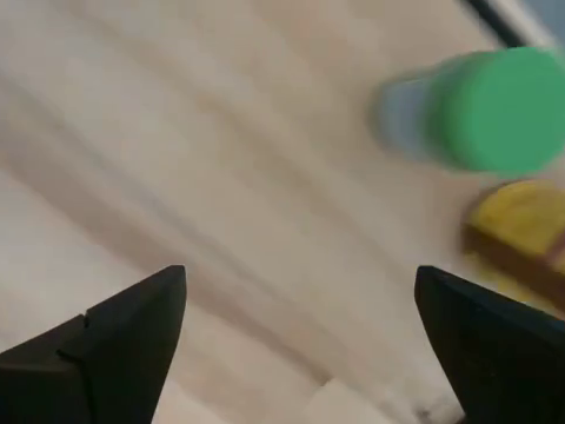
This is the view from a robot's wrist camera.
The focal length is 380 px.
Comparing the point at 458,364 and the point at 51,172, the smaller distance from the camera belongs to the point at 458,364.
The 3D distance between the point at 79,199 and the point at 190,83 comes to five inches.
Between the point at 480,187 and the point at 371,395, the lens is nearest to the point at 480,187.
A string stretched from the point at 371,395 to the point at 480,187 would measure eight inches.
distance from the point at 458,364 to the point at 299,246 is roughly six inches
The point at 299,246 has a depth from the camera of ten inches.
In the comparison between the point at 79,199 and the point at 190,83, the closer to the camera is the point at 190,83.
